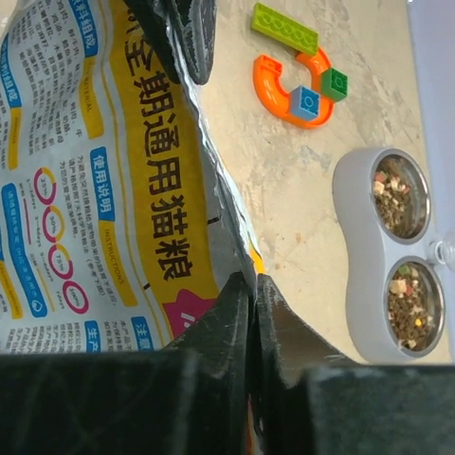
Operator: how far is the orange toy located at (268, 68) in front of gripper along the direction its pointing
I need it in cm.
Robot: about 41.1 centimetres
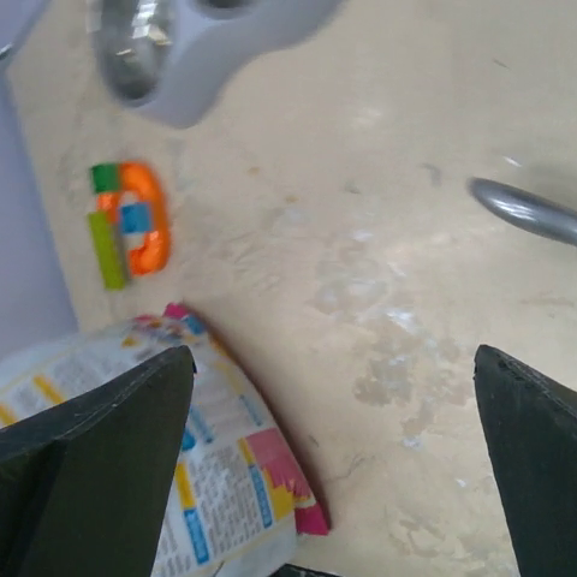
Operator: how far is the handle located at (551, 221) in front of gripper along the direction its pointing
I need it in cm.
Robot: about 13.1 centimetres
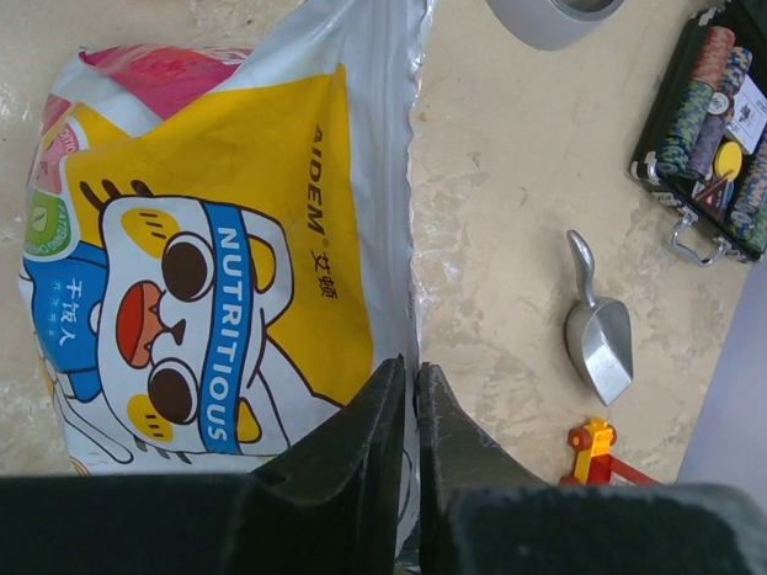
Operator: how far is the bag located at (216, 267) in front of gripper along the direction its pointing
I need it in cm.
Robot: about 5.2 centimetres
